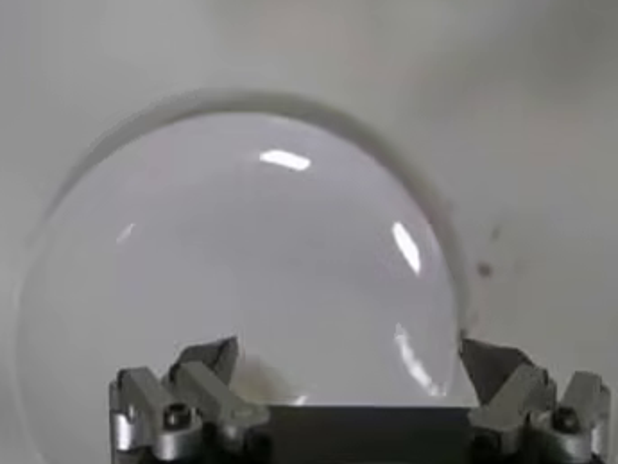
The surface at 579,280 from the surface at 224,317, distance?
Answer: Around 28.2 centimetres, point to point.
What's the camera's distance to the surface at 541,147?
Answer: About 46.9 centimetres.
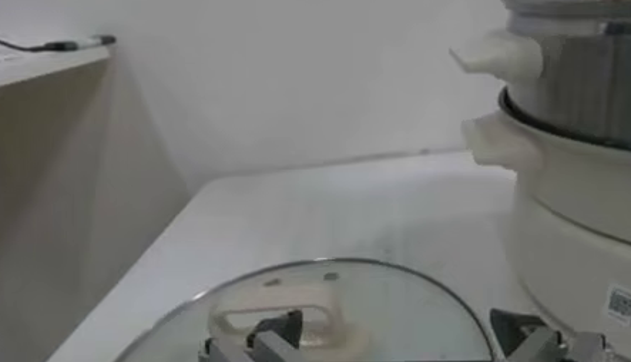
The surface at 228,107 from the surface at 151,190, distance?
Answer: Around 19.1 centimetres, point to point.
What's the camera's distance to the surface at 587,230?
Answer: About 26.5 centimetres.
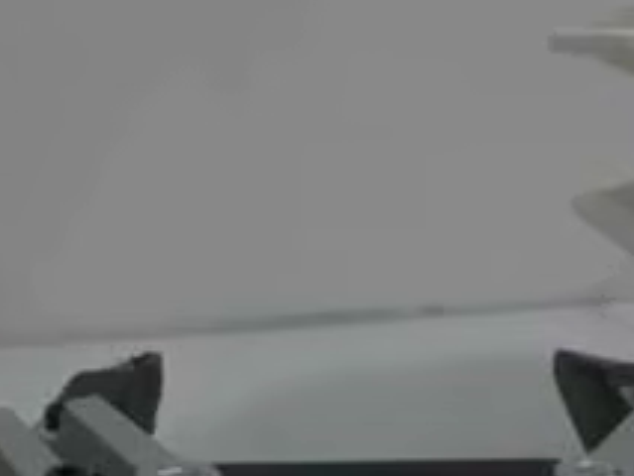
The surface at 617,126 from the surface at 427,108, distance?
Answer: Around 12.9 centimetres, point to point.
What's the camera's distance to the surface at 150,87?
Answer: About 64.7 centimetres.
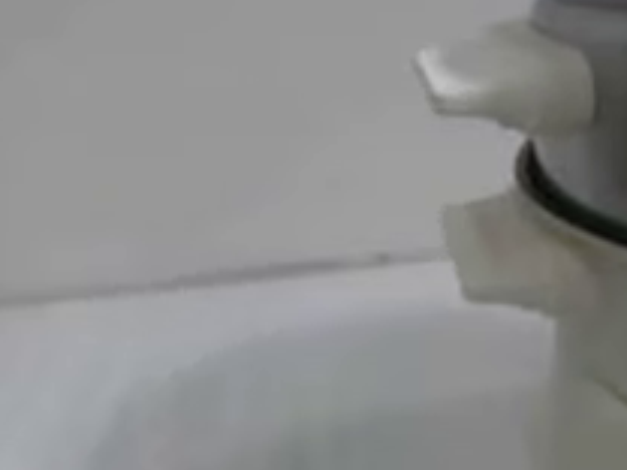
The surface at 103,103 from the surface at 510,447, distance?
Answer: Around 36.9 centimetres, point to point.
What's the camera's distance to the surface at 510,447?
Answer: About 46.6 centimetres.
